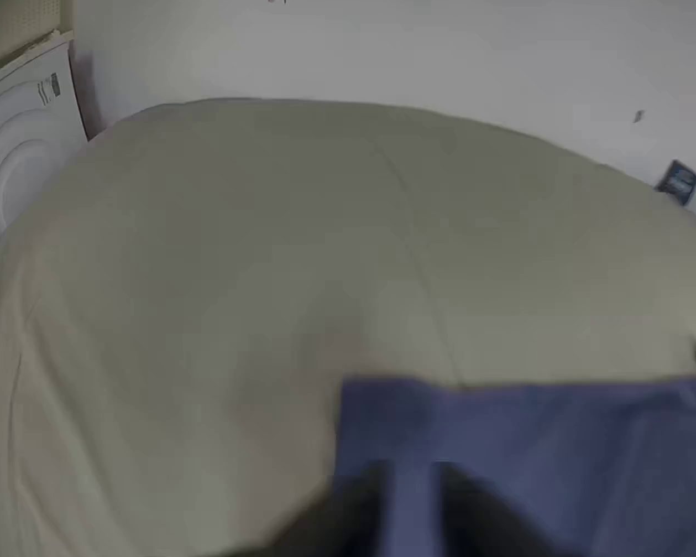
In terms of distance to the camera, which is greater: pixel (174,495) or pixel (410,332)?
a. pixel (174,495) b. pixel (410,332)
b
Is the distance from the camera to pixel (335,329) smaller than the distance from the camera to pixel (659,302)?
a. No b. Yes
b
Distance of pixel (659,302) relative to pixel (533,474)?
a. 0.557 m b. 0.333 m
b
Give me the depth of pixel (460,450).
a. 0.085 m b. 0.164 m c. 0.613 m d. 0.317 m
b
